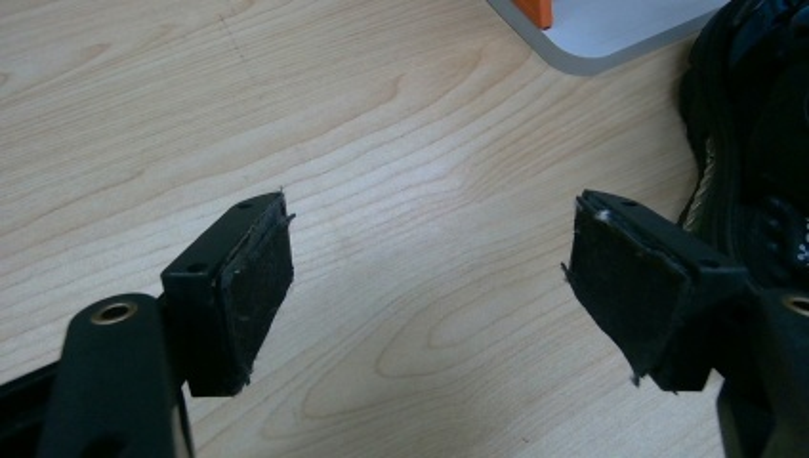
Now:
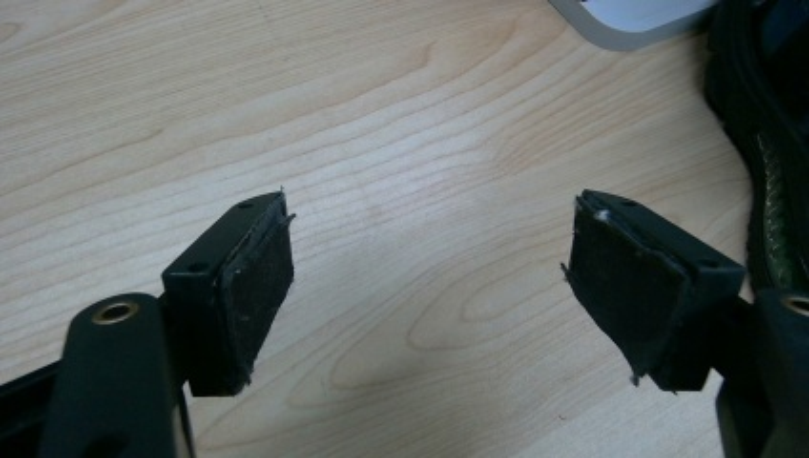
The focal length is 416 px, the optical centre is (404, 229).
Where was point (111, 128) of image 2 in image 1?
[94, 172]
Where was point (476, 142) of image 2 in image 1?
[443, 171]
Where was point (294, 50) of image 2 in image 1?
[269, 88]
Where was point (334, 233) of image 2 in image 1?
[306, 266]
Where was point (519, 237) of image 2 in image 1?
[485, 263]
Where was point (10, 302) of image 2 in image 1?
out of view
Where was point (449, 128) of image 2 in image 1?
[417, 159]
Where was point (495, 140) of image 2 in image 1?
[461, 168]
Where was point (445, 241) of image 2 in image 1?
[413, 270]
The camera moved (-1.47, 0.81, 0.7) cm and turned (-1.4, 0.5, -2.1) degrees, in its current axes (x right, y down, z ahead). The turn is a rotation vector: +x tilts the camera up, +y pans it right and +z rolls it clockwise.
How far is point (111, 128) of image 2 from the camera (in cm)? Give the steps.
Same point in image 1: (94, 172)
Lens distortion: small
With the camera's turn undone = (94, 172) rotated by (1.4, -0.5, 2.1) degrees = (90, 150)
Parallax in y = 150 − 128 = 22 px
Pixels from centre = 150 − 229 = -79 px
Depth = (focal length × move down − pixels from centre × move ahead) ÷ parallax = (416 × 0.81 − (-79) × 0.7) ÷ 22 = (336.96 − (-55.3)) ÷ 22 = 392.26 ÷ 22 = 17.8 cm
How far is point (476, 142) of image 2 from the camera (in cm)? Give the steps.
Same point in image 1: (443, 171)
Lens distortion: small
With the camera's turn undone = (443, 171) rotated by (1.4, -0.5, 2.1) degrees = (442, 162)
Parallax in x = 442 − 476 = -34 px
Pixels from centre = 442 − 404 = 38 px
Depth = (focal length × move right − pixels from centre × move ahead) ÷ parallax = (416 × (-1.47) − 38 × 0.7) ÷ (-34) = (-611.52 − 26.6) ÷ (-34) = -638.12 ÷ (-34) = 18.8 cm
